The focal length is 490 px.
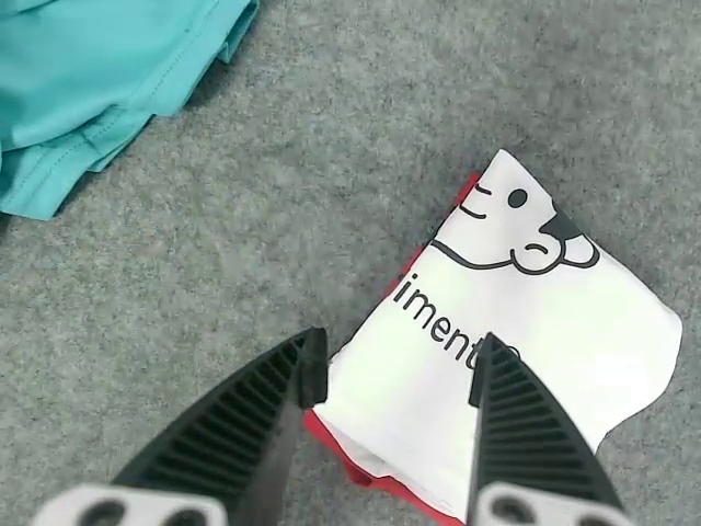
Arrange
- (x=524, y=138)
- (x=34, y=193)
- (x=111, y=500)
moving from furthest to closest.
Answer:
1. (x=524, y=138)
2. (x=34, y=193)
3. (x=111, y=500)

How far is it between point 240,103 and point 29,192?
11.2 cm

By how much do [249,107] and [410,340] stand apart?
0.480ft

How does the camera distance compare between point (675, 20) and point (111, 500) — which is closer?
point (111, 500)

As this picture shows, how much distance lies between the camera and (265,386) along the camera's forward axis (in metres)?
0.11

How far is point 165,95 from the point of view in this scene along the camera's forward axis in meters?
0.25

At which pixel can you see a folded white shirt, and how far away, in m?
[526,328], 0.267 m

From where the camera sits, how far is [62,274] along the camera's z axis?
0.25 metres

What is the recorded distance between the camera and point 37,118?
0.24m

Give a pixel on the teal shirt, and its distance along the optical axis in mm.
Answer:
(100,66), 245 mm

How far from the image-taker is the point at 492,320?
0.878 ft

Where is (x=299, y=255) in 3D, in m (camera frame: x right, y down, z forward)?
(-0.034, -0.004, 0.270)

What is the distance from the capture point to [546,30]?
0.28 metres

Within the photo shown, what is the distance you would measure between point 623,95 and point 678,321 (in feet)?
0.44

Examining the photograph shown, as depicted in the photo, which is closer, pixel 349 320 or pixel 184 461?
pixel 184 461

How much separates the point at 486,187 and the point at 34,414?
0.867 feet

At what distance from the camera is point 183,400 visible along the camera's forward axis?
270 mm

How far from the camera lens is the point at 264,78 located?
10.17 inches

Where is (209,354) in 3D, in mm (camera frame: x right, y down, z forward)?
(-82, 49, 269)
